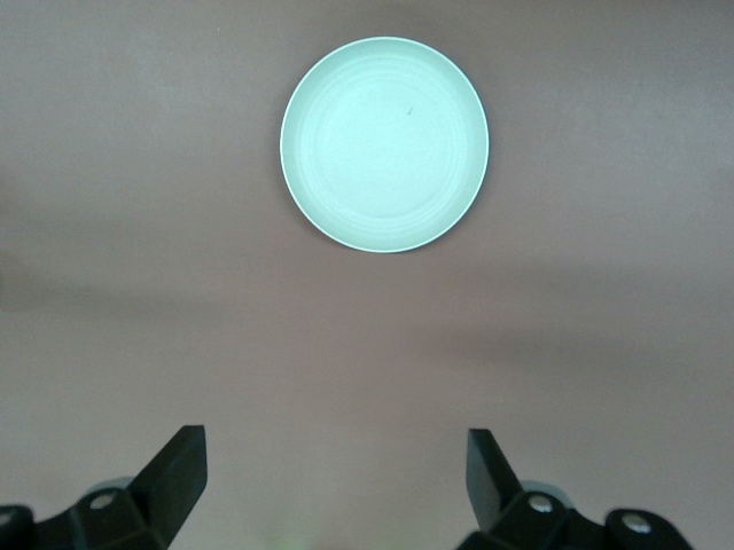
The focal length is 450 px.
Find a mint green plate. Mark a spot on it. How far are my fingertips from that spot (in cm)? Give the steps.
Where the fingertips would meet: pixel (340, 438), depth: about 16.4 cm
Mint green plate: pixel (385, 134), depth: about 49.5 cm
Forward = object depth - fingertip depth = 49.5 - 16.4 = 33.1 cm
Right of the fingertips: about 2.9 cm
Down from the fingertips: about -21.9 cm
Total distance = sqrt(forward^2 + right^2 + down^2) = sqrt(33.1^2 + 2.9^2 + (-21.9)^2) = 39.8 cm
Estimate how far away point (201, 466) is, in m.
0.15
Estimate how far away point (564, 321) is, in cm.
54.3
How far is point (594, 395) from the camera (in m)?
0.56
